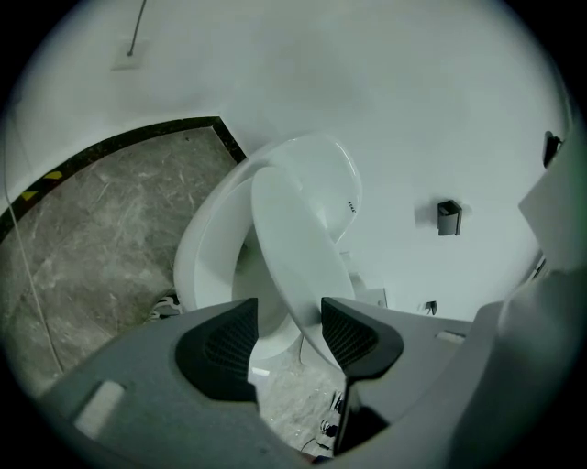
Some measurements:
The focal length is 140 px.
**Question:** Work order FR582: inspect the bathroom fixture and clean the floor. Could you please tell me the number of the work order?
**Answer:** The work order number is FR582.

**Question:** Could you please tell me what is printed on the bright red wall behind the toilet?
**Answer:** The wall behind the toilet is white, not bright red.

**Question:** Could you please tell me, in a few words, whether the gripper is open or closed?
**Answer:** It is open.

**Question:** Please tell me the depth of the spot at [381, 276] as seen from the camera. A rough figure will do.
**Answer:** Approximately 1010 mm

**Question:** From where this photo was taken, how far away is the spot located at [206, 253]? A rough figure will do.
**Answer:** Approximately 194 mm

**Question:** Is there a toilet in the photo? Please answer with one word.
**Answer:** Yes

